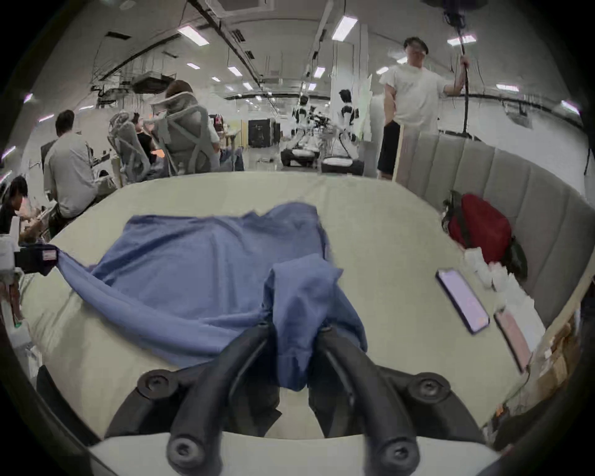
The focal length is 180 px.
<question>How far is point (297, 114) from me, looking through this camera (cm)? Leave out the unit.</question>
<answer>287.8</answer>
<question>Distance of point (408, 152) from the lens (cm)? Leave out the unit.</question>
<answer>79.7</answer>
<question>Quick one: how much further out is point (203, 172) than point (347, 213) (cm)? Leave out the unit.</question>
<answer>59.0</answer>
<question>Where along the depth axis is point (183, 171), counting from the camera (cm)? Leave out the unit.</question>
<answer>99.6</answer>
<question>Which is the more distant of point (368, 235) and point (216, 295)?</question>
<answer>point (368, 235)</answer>
